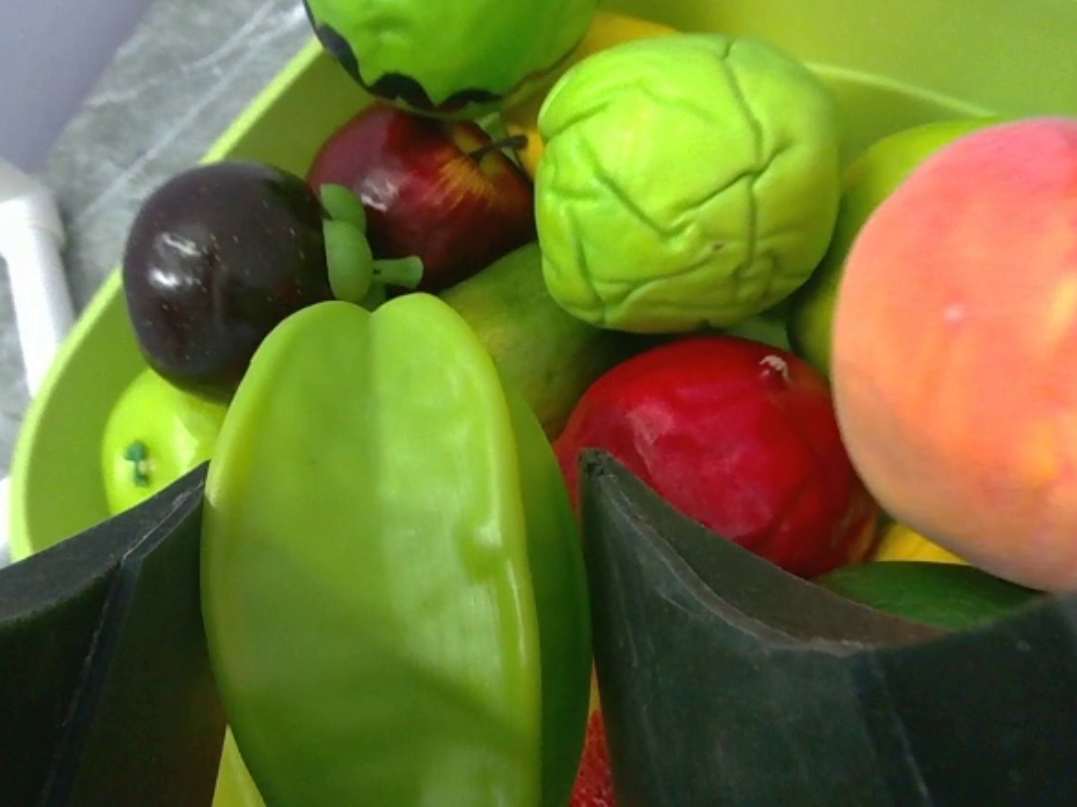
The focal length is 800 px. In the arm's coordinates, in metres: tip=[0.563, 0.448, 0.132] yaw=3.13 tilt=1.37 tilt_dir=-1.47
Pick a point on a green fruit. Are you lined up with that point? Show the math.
Green fruit: at (384, 477)
Spot straight below the gripper: (420, 463)
Gap right in the picture ≈ 0.012 m, ignoring height (the point only appears left of the landing spot because of the viewpoint)
Gap up in the picture ≈ -0.015 m
Picture right, in the arm's axes = (cos(yaw), sin(yaw)) = (cos(3.13), sin(3.13)) = (-1.000, 0.012)
Picture up, in the arm's axes = (-sin(yaw), cos(yaw)) = (-0.012, -1.000)
Move = gap right · picture right + gap up · picture up = 0.012 · (-1.000, 0.012) + (-0.015) · (-0.012, -1.000) = (-0.012, 0.015) m
New position = tip + move = (0.563, 0.448) + (-0.012, 0.015) = (0.551, 0.463) m
Length of the move = √((-0.012)² + 0.015²) = 0.019 m
Lined up (within 0.02 m)? 0.019 < 0.02, so yes
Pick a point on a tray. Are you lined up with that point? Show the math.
Tray: at (833, 0)
Spot straight below the gripper: (420, 463)
Gap right in the picture ≈ 0.093 m
Gap up in the picture ≈ 0.122 m
Picture right, in the arm's axes = (cos(yaw), sin(yaw)) = (cos(3.13), sin(3.13)) = (-1.000, 0.012)
Picture up, in the arm's axes = (-sin(yaw), cos(yaw)) = (-0.012, -1.000)
Move = gap right · picture right + gap up · picture up = 0.093 · (-1.000, 0.012) + 0.122 · (-0.012, -1.000) = (-0.094, -0.121) m
New position = tip + move = (0.563, 0.448) + (-0.094, -0.121) = (0.469, 0.327) m
Length of the move = √((-0.094)² + (-0.121)²) = 0.153 m
Lined up (within 0.02 m)? 0.153 ≥ 0.02, so no
